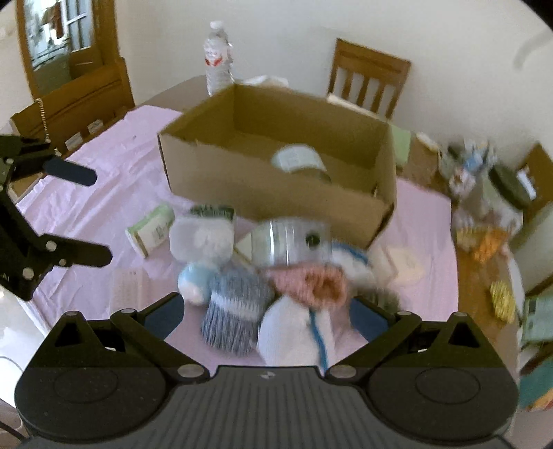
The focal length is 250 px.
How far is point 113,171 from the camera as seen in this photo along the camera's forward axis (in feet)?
1.273

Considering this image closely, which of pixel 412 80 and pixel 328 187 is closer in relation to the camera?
pixel 328 187

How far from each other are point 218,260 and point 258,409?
0.707 ft

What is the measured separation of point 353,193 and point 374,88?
1178mm

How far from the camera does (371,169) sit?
43.2 centimetres

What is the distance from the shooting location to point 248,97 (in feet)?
1.370

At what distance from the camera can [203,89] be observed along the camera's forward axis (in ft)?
2.110

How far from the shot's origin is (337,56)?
1009mm

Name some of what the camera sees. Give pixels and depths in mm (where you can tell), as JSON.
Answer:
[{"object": "open cardboard box", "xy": [277, 179], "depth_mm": 263}, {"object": "clear plastic container", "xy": [290, 242]}, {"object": "green-and-white box", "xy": [151, 229], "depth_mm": 280}, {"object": "grey-blue knit sock", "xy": [235, 311], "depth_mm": 214}, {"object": "pale roll", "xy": [297, 160], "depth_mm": 303}, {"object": "water bottle", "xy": [217, 55]}]

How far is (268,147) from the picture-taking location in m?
0.453

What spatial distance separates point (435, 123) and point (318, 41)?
73.9 cm

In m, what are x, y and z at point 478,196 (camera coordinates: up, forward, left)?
(0.067, 0.307, -0.340)

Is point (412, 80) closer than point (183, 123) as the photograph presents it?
No

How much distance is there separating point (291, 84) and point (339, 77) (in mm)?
289

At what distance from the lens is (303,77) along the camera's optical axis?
1.204 metres

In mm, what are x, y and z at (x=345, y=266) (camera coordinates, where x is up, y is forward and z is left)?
(-30, 261, -81)

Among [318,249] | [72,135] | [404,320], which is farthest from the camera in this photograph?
[72,135]

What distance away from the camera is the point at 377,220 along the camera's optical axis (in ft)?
0.837
